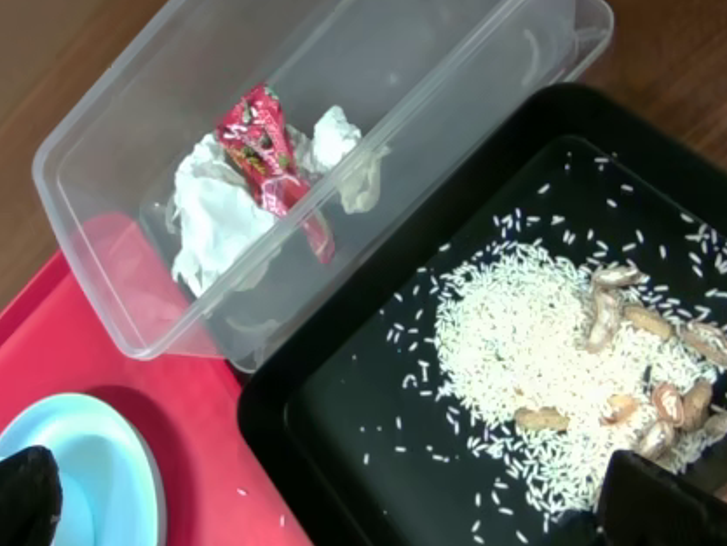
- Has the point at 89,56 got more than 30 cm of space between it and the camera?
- Yes.
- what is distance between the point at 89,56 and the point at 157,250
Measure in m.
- About 0.245 m.
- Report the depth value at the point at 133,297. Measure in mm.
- I'd estimate 314 mm.
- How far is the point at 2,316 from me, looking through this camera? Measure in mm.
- 451 mm or so.
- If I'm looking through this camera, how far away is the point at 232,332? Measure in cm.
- It's 33.5 cm away.
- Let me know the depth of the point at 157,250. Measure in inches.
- About 16.1 in from the camera.
